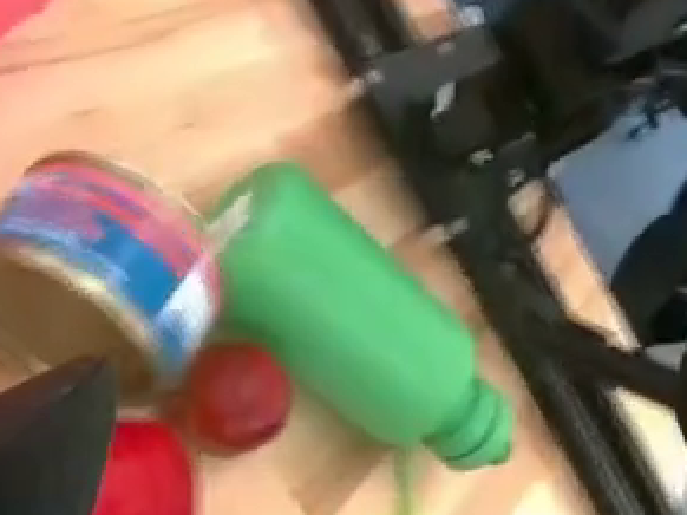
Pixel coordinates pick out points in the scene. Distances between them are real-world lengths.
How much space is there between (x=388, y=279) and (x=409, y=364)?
0.127 feet

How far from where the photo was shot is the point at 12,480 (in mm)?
78

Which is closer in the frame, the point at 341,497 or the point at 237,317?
the point at 237,317

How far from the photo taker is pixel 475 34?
591mm

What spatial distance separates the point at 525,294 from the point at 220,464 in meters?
0.255

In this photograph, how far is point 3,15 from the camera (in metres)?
0.269

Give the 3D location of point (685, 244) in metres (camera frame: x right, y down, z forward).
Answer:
(0.832, -0.032, 1.860)

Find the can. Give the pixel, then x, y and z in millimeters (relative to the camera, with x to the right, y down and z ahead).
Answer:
(90, 268), at (-76, 3, 230)

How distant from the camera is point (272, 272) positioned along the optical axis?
308 mm

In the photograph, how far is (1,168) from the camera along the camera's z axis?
0.301m

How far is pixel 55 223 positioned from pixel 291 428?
0.553 feet

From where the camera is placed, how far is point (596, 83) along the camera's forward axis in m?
0.420

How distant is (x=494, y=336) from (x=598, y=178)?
7.711 feet

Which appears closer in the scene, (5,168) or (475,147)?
(5,168)

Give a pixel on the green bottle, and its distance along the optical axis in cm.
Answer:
(345, 301), 32.4 cm

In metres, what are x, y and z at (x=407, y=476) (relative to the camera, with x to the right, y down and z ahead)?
(0.034, 0.115, 0.406)

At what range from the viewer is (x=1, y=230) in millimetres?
236

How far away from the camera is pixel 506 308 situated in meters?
0.500

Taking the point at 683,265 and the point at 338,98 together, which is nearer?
the point at 338,98

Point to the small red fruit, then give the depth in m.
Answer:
[239,393], 0.297 m
